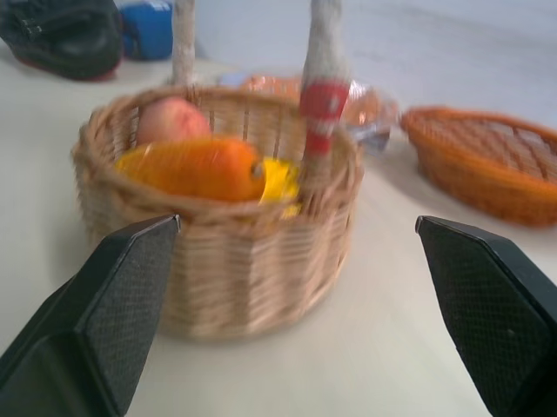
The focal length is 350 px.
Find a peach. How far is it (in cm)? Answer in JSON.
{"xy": [171, 119], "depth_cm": 27.4}
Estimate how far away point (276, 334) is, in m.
0.213
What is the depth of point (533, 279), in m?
0.062
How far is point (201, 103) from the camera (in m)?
0.318
